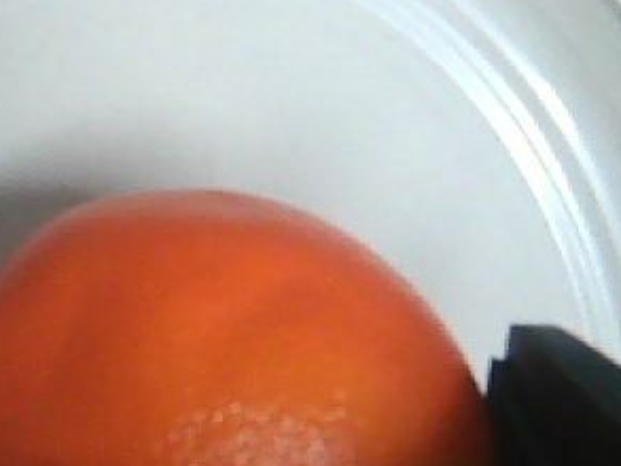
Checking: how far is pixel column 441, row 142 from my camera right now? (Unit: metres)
0.193
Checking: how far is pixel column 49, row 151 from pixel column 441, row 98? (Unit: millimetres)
75
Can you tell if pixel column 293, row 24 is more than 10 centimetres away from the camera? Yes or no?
Yes.
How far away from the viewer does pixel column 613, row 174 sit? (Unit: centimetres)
19.8
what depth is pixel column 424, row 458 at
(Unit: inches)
4.0
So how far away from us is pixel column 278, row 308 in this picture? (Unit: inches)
3.9
